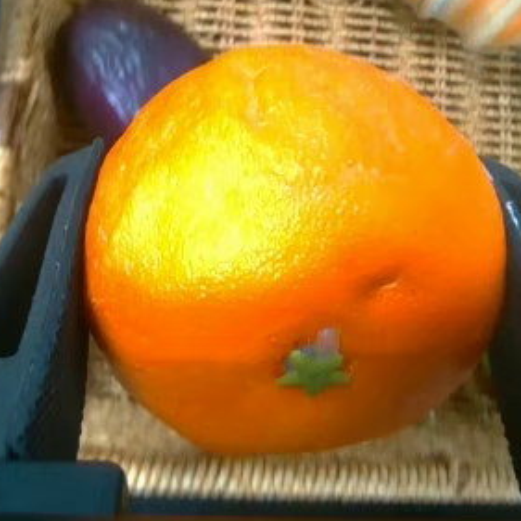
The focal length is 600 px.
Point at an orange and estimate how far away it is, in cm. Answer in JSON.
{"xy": [293, 247], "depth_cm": 8.1}
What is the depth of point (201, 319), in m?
0.084
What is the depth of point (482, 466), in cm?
16.6
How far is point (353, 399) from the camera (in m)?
0.094
